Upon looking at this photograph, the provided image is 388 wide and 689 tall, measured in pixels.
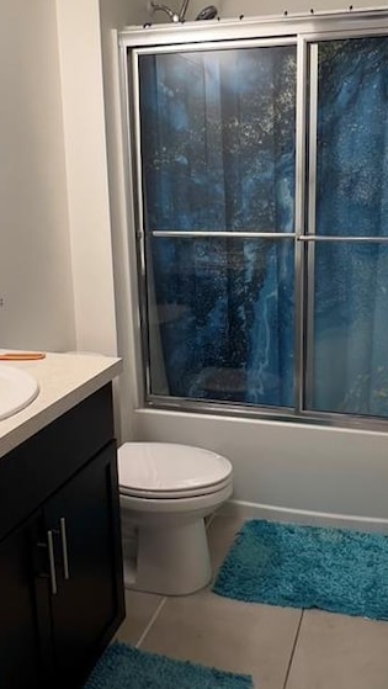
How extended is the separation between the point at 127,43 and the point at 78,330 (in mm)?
1132

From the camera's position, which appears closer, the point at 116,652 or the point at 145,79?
the point at 116,652

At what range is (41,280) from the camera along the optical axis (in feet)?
7.06

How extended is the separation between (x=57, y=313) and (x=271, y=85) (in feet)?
3.96

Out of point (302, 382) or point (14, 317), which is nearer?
point (14, 317)

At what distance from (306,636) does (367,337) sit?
108 centimetres

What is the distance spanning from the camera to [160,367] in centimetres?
264

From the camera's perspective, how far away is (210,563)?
7.23ft

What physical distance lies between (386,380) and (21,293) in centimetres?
141

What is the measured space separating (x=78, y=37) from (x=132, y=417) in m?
1.52

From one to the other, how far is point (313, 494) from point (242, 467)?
0.31m

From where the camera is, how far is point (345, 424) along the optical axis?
7.66 feet

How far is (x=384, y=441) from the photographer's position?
225cm

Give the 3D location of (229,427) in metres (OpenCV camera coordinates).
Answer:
(0.15, 0.34, 2.48)

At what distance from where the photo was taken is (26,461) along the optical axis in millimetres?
1337

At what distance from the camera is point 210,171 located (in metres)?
2.38

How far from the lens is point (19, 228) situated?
79.1 inches

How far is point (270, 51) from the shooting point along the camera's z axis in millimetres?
2161

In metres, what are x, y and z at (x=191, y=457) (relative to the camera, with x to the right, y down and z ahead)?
(0.00, 0.40, 2.17)

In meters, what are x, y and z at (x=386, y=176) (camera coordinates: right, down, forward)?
(0.73, -0.63, 2.14)

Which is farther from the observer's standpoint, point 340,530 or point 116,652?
point 340,530
